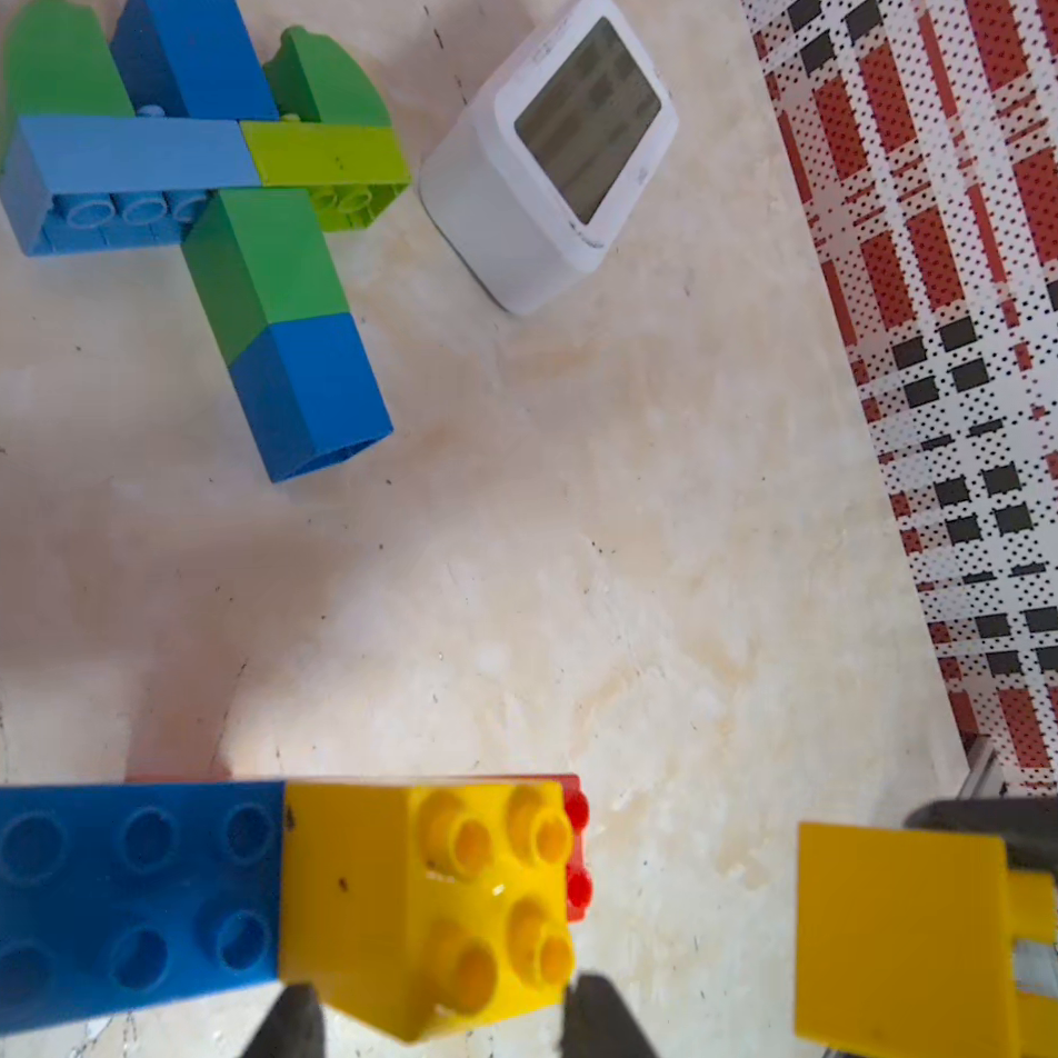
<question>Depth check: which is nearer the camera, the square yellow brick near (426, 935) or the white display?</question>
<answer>Of the square yellow brick near (426, 935) and the white display, the one in front from the camera's view is the square yellow brick.</answer>
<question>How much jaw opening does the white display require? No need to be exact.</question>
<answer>The width across the white display works out to 76 mm.</answer>
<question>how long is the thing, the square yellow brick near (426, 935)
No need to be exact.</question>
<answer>From one end to the other, the square yellow brick near (426, 935) is roughly 46 mm.</answer>
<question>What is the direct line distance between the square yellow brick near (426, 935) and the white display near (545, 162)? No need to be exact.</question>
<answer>From the square yellow brick near (426, 935) to the white display near (545, 162) it is 281 mm.</answer>
